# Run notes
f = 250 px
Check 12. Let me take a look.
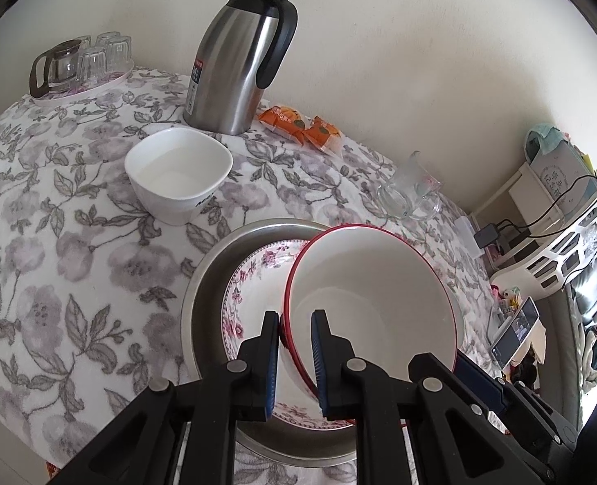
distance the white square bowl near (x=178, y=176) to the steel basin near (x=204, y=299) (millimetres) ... 190
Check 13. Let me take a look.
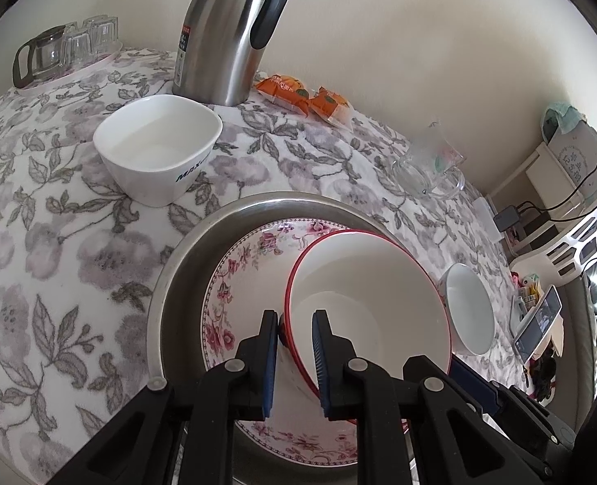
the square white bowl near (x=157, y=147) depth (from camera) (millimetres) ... 235
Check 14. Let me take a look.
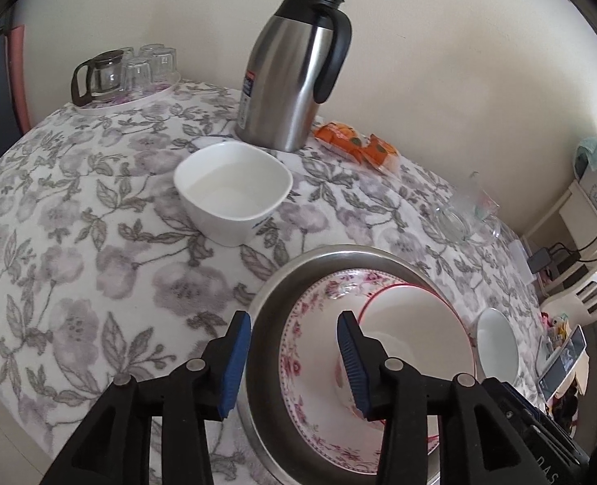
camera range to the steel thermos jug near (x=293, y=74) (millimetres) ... 285
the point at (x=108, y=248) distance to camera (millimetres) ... 211
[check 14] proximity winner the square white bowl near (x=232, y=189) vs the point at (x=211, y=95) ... square white bowl near (x=232, y=189)
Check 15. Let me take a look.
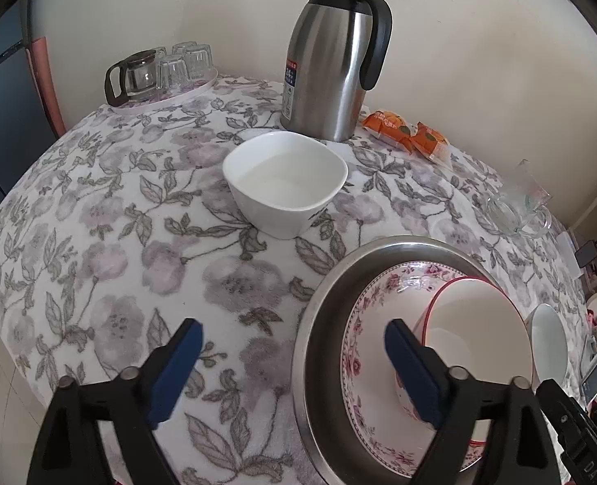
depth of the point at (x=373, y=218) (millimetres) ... 287
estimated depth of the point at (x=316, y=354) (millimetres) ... 142
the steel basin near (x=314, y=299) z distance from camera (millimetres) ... 163
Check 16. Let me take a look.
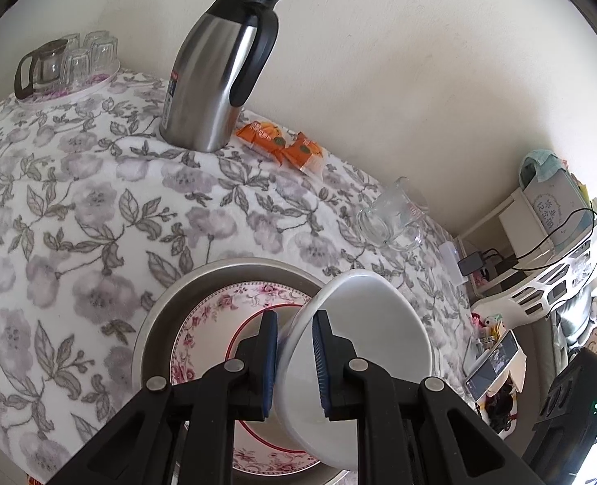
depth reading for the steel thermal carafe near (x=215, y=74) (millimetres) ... 261
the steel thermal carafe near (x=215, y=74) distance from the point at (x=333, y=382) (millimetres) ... 346
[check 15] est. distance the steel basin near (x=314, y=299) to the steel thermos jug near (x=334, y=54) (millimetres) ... 300
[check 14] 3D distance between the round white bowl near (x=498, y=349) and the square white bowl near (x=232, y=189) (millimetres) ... 426
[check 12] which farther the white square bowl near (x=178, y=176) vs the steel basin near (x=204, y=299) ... white square bowl
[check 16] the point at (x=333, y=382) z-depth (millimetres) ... 74
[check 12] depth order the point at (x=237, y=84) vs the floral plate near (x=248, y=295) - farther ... point at (x=237, y=84)
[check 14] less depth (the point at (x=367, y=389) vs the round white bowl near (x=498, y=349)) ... point at (x=367, y=389)
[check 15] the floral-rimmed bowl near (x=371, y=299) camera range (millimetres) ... 181
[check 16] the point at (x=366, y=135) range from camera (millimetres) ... 542
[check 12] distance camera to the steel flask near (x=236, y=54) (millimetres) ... 269
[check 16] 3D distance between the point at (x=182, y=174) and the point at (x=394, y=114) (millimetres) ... 462
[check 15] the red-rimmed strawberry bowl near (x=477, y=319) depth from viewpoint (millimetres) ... 164
